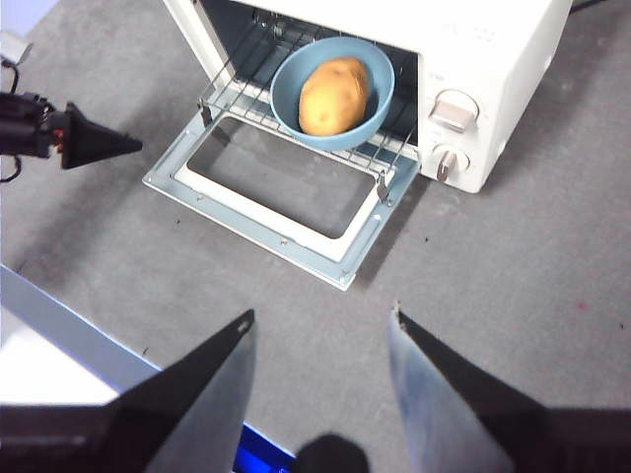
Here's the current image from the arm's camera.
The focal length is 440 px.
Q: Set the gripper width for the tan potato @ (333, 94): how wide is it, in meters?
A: Around 0.064 m.
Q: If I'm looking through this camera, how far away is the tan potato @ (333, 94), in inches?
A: Around 16.2 in.
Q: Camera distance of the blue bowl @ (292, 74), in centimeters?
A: Around 45.9 cm.
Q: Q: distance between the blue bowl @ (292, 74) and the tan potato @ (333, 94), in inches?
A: Around 2.8 in.
